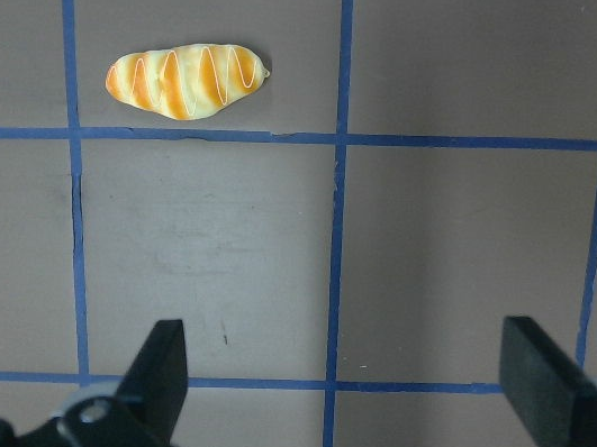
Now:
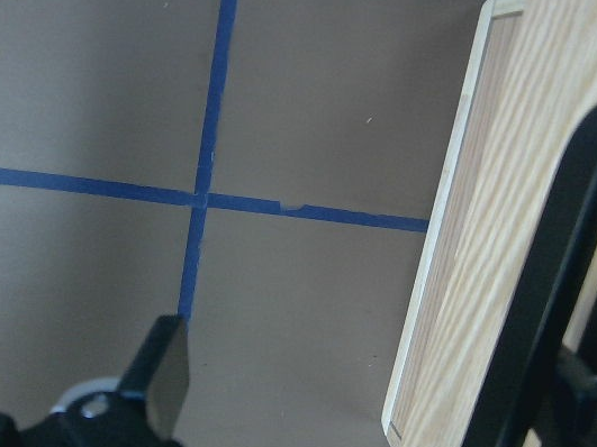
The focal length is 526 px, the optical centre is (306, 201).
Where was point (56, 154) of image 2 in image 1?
[510, 123]
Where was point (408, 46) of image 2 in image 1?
out of view
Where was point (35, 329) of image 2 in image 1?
[493, 251]
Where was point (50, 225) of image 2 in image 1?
[505, 174]
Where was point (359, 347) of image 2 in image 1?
out of view
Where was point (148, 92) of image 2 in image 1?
[571, 72]
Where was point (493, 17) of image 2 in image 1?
out of view
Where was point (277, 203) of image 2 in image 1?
out of view
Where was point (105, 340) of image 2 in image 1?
[540, 258]
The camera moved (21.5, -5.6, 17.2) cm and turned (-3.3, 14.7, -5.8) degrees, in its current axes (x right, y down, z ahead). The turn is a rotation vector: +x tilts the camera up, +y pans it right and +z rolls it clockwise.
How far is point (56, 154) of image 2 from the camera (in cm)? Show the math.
In image 1: (510, 123)
Lens distortion: small
With the camera's turn undone = (510, 123) rotated by (3.3, -14.7, 5.8) degrees = (375, 111)
Shift in x = 375 - 56 = 319 px
Pixels from centre = 375 - 306 = 69 px
Depth = (focal length × move right - pixels from centre × move ahead) / shift = (526 × 21.5 - 69 × 17.2) / 319 = (11309 - 1186.8) / 319 = 10122.2 / 319 = 31.7 cm
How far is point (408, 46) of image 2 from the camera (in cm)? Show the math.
In image 1: out of view, so can't triangulate
Estimated depth ≈ 35.2 cm
